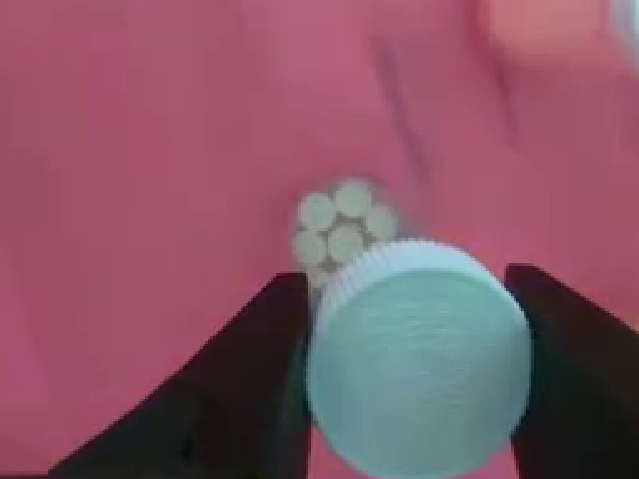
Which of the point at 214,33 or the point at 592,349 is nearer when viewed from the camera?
the point at 592,349

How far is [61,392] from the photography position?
0.518 feet

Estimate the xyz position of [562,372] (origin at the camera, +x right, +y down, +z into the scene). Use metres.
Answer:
(0.022, 0.012, 0.076)

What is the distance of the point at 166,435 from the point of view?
6.6 centimetres

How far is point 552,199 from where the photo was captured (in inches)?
6.61

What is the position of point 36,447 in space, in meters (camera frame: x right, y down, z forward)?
(-0.055, 0.040, 0.160)

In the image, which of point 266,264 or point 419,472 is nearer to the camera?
point 419,472

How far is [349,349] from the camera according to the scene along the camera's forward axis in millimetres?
93

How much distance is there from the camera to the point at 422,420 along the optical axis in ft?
0.310

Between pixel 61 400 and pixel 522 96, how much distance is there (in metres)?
0.108

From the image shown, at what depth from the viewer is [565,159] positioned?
166 mm

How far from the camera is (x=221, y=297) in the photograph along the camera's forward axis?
160 mm

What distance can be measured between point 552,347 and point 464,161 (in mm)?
84

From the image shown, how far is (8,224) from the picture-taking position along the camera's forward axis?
0.149 metres

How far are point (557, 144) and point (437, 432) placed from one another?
0.291 ft

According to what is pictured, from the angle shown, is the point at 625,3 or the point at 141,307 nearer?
the point at 625,3

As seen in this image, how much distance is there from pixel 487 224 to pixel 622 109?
3.7 cm
